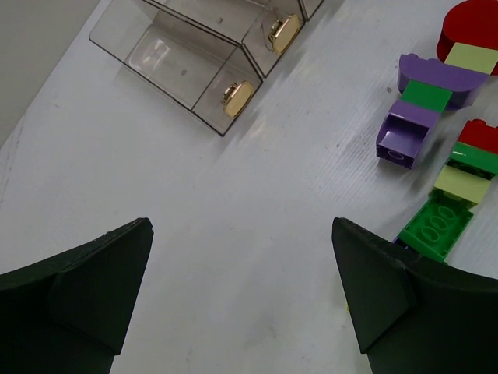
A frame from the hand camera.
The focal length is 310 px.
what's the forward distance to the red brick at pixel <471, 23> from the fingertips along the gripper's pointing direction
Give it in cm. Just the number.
16.1
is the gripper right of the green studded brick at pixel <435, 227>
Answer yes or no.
no
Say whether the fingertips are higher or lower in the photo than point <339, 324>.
higher
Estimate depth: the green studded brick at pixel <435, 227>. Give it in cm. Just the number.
22.2
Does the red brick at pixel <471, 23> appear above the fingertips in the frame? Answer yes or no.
yes
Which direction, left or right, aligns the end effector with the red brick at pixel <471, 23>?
right
